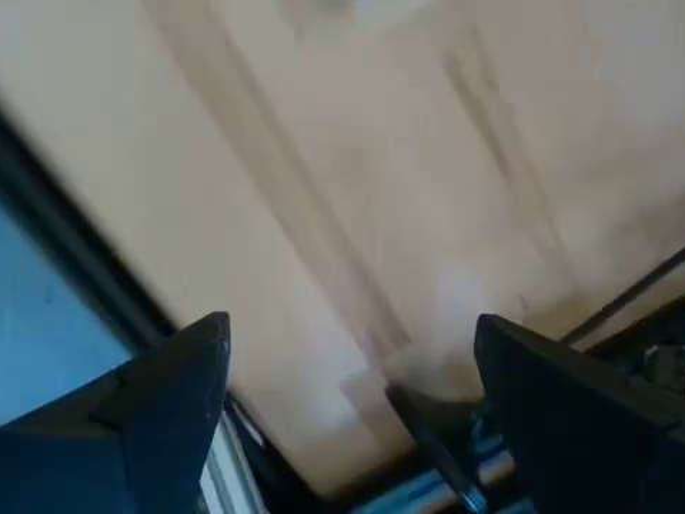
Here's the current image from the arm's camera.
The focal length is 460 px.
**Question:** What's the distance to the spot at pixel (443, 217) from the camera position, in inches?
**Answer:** 9.0 inches

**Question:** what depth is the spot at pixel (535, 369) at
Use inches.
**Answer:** 3.3 inches

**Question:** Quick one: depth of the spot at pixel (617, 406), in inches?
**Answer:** 2.6 inches

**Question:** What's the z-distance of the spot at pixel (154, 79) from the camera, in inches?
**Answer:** 7.3 inches

